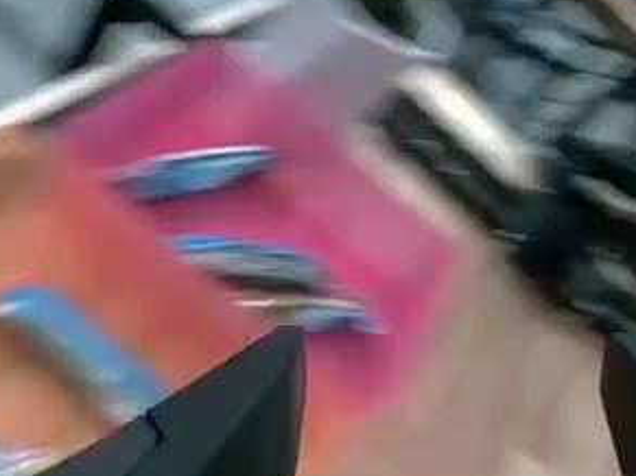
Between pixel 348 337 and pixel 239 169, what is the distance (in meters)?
0.151

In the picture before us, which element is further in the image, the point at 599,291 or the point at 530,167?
the point at 530,167

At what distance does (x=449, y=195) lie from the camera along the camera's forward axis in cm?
69.7

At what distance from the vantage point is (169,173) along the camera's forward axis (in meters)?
0.495

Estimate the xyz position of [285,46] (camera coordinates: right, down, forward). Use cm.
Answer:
(-2.5, -15.6, 58.5)

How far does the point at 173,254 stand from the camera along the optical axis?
44.6 cm

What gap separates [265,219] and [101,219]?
0.132m

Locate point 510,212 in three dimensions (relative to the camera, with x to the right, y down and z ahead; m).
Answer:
(0.199, -0.026, 0.713)

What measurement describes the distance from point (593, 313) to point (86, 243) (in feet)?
1.556

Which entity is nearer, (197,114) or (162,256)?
(162,256)

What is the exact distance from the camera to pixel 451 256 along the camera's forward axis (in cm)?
57.8

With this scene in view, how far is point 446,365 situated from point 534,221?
197mm

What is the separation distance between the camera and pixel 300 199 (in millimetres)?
584

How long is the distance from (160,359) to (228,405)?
372mm

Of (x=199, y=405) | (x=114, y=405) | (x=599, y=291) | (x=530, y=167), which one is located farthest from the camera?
(x=530, y=167)

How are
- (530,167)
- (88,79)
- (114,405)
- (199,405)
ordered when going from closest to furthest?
(199,405), (114,405), (88,79), (530,167)

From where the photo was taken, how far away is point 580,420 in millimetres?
611

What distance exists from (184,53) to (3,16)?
1272 mm

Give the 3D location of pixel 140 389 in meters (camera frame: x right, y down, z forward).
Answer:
(-0.096, 0.084, 0.403)

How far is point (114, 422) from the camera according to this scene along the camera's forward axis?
400 mm

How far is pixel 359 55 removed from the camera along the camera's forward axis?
0.557m

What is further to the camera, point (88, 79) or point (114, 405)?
point (88, 79)

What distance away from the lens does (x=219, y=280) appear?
0.475 m
